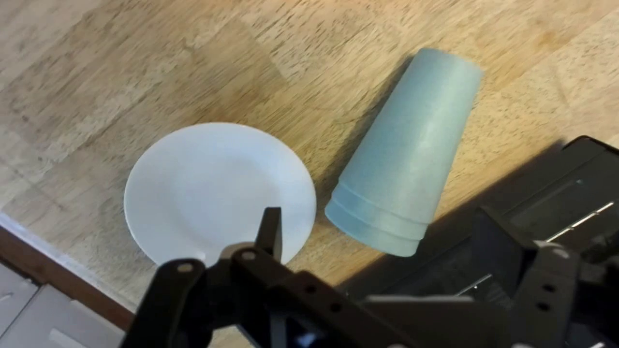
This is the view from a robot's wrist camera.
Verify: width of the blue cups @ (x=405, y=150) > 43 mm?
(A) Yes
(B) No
A

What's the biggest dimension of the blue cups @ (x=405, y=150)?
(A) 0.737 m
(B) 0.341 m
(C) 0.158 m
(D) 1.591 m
C

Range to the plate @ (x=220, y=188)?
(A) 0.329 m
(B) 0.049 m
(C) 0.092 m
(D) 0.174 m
A

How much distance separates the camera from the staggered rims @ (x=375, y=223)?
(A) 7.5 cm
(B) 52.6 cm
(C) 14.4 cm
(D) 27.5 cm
D

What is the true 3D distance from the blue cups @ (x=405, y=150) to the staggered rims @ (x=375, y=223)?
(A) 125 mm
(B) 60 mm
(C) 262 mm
B

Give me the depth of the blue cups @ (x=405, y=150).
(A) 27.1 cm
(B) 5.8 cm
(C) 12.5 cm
A

